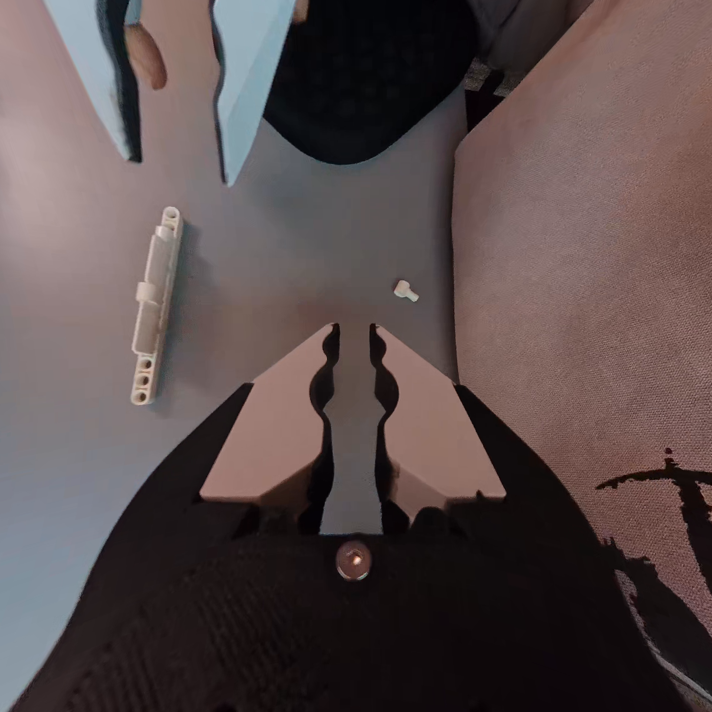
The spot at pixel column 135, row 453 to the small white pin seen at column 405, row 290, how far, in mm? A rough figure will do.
~173 mm
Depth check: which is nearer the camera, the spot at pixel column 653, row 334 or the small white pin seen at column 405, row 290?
the spot at pixel column 653, row 334
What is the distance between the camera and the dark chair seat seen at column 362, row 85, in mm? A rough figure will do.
~185 mm
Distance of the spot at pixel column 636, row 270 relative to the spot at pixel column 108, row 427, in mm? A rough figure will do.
~241 mm
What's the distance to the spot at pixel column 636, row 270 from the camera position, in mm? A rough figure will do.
~116 mm
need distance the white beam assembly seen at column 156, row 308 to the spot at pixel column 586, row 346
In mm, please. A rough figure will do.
~197 mm
